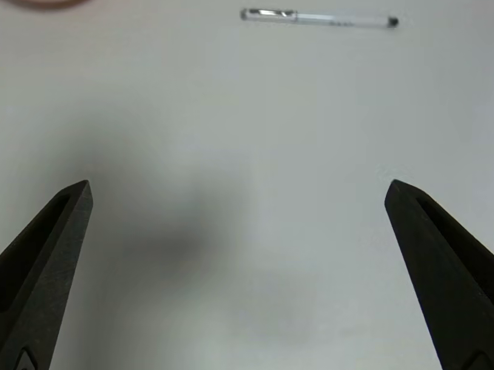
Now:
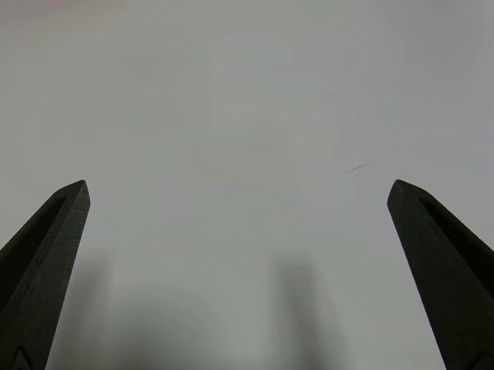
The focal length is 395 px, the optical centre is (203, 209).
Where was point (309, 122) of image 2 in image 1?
[315, 271]
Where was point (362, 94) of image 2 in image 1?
[368, 235]
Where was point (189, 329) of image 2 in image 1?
out of view
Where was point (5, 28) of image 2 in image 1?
[4, 85]
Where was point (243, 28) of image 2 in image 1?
[266, 114]
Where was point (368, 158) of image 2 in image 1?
[357, 322]
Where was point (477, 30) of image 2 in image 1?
out of view
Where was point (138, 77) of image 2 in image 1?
[156, 189]
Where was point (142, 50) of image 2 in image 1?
[159, 143]
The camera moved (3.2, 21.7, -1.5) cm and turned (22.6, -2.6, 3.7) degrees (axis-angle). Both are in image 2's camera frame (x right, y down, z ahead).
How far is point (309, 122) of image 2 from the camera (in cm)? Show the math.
Match in image 1: (315, 271)
Lens distortion: small
Corrected for the turn = (315, 271) rotated by (-22.6, 2.6, -3.7) degrees = (364, 444)
Parallax in y = 444 - 122 = 322 px
Pixels from centre = 444 - 209 = 235 px
Depth = (focal length * move down - pixels from centre * move ahead) / parallax = (395 * 21.7 - 235 * (-1.5)) / 322 = (8571.5 - (-352.5)) / 322 = 8924 / 322 = 27.7 cm
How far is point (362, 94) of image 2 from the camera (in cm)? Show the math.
Match in image 1: (368, 235)
Lens distortion: small
Corrected for the turn = (368, 235) rotated by (-22.6, 2.6, -3.7) degrees = (416, 394)
Parallax in y = 394 - 94 = 300 px
Pixels from centre = 394 - 209 = 185 px
Depth = (focal length * move down - pixels from centre * move ahead) / parallax = (395 * 21.7 - 185 * (-1.5)) / 300 = (8571.5 - (-277.5)) / 300 = 8849 / 300 = 29.5 cm
